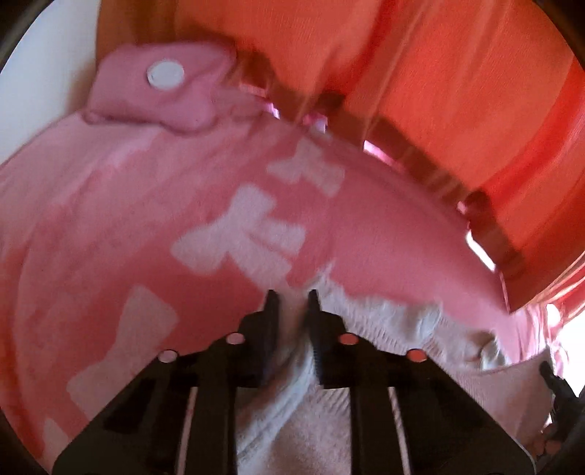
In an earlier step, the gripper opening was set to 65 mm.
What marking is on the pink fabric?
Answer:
Paler pink rounded shapes
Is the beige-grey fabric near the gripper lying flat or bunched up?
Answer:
It is bunched up into folds.
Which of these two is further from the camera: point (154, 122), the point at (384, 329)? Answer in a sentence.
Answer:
As for point (154, 122) and the point at (384, 329), the farther away is point (154, 122).
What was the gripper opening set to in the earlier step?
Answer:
The gripper opening was set to 65 mm.
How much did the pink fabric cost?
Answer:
Can't tell from the photo
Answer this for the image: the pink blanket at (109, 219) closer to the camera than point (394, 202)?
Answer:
yes
